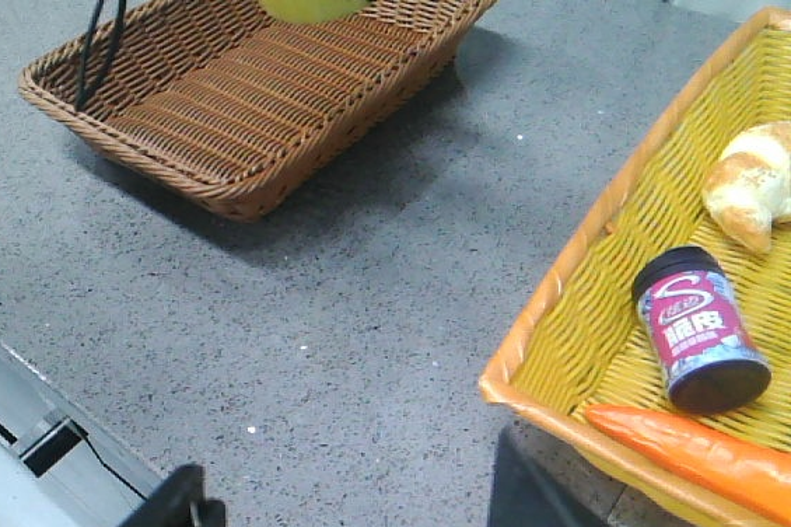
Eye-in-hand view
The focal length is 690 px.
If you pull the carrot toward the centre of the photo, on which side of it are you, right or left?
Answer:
left
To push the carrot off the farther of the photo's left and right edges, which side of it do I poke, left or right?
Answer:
right
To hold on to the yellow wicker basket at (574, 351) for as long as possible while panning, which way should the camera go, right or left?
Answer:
right
